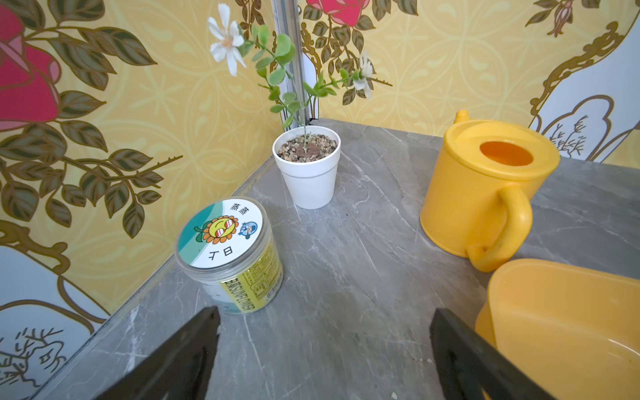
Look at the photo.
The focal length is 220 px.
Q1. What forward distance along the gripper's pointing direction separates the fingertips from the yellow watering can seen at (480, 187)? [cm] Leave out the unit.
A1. 11.7

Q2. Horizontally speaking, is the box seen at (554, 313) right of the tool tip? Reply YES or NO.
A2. YES

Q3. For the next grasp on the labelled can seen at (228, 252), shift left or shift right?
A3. left

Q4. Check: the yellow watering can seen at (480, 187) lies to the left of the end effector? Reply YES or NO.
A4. NO

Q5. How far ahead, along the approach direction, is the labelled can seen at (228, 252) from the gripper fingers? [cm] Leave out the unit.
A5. 7.8

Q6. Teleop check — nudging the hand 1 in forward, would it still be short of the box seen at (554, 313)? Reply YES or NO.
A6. YES

